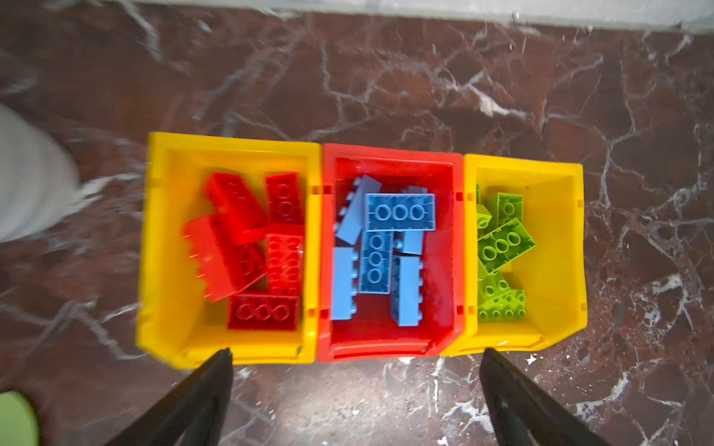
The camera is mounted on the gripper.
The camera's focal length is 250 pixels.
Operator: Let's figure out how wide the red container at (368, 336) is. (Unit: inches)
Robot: roughly 4.6 in
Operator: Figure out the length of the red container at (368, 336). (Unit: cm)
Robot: roughly 18.2 cm
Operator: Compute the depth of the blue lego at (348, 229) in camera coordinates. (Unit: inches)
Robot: roughly 9.6 in
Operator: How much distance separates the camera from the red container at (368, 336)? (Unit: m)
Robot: roughly 0.238 m
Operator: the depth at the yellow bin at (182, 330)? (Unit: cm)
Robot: roughly 20.7 cm
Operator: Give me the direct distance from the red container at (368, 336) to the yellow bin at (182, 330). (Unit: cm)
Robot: roughly 16.0 cm
